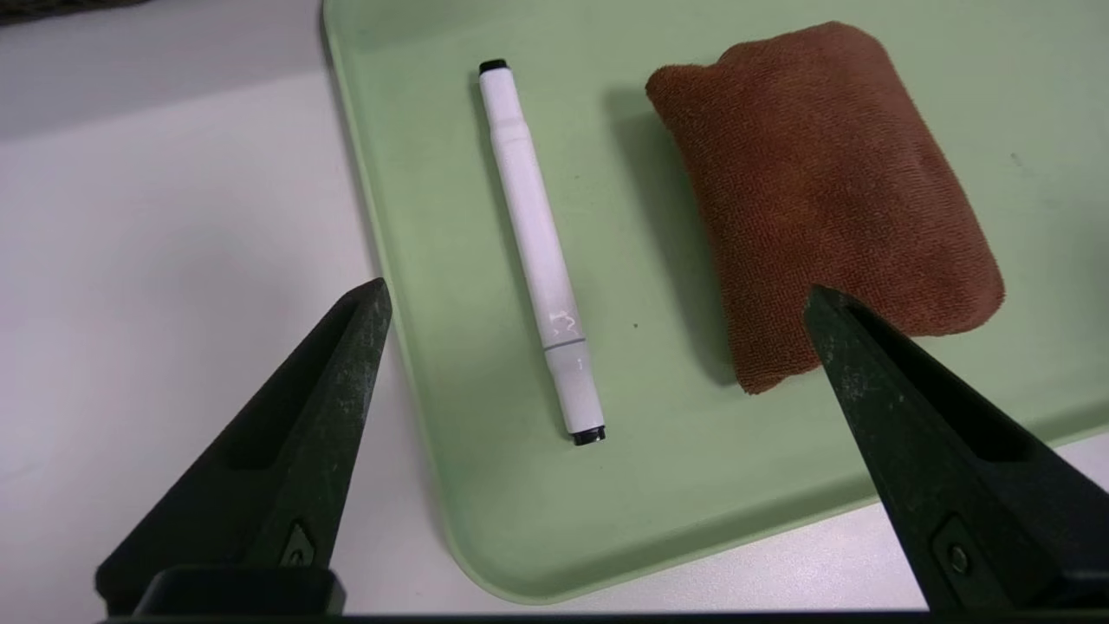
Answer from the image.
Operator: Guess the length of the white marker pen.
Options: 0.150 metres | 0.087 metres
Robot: 0.150 metres
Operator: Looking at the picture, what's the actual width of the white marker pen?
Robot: 0.016 metres
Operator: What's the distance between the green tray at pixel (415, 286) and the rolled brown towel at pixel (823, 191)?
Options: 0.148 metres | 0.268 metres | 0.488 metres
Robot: 0.148 metres
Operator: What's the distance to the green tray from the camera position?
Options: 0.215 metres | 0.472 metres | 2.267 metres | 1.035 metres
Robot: 0.215 metres
